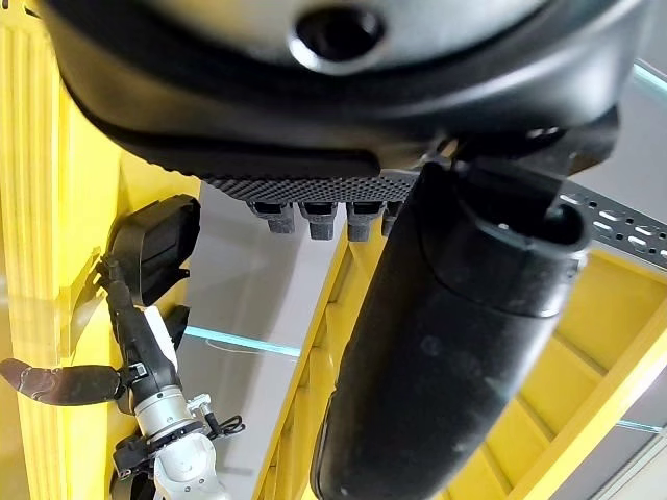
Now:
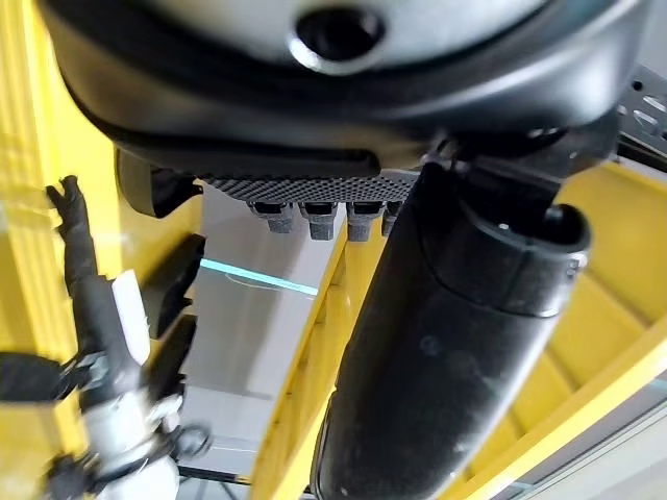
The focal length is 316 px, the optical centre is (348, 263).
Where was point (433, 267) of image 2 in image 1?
on the gripper
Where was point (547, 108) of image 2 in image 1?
on the gripper
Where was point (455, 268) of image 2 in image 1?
on the gripper
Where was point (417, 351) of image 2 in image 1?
on the gripper
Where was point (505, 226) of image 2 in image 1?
on the gripper
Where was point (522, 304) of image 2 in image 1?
on the gripper
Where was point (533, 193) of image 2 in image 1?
on the gripper
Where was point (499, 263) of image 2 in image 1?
on the gripper
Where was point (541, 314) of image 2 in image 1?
on the gripper
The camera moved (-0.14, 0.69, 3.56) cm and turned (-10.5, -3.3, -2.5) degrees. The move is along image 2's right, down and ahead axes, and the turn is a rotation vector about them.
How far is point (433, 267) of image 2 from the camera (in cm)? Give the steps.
Same point in image 1: it moves with the camera, so can't triangulate
Depth by eye ≈ 6.6 cm
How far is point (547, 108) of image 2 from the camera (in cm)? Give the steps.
Same point in image 1: it moves with the camera, so can't triangulate
Depth by eye ≈ 5.3 cm
